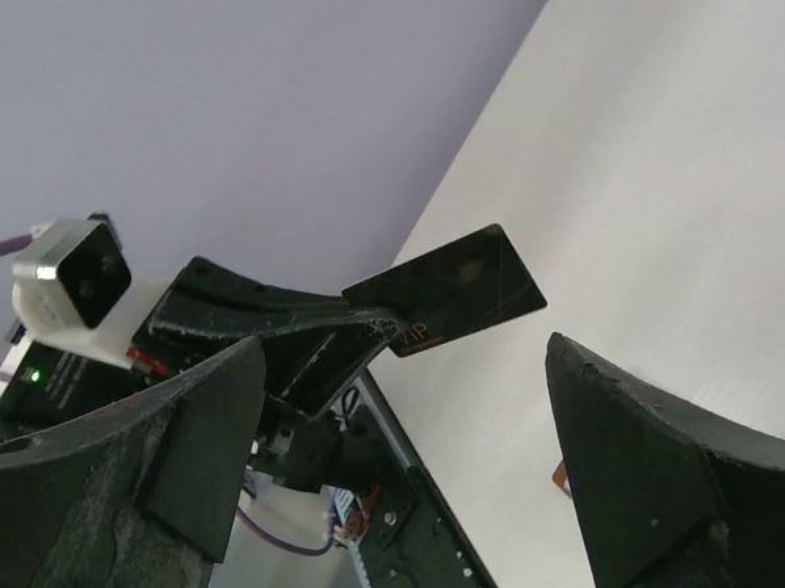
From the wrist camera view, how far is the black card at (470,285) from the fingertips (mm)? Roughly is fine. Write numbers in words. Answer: ninety-two millimetres
